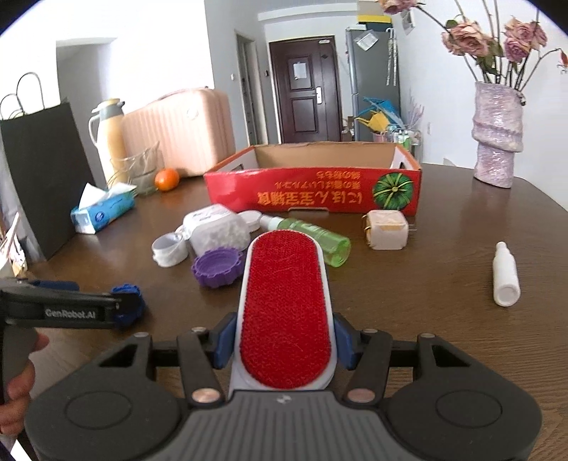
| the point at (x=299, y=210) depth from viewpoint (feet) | 1.3 |
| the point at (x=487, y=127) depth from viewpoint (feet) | 1.3 |
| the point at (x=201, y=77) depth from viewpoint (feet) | 7.6 |
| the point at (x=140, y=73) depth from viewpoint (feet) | 7.6 |
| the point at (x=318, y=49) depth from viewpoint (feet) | 11.6 |
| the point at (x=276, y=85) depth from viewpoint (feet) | 13.4 |
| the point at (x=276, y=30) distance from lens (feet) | 11.2 |
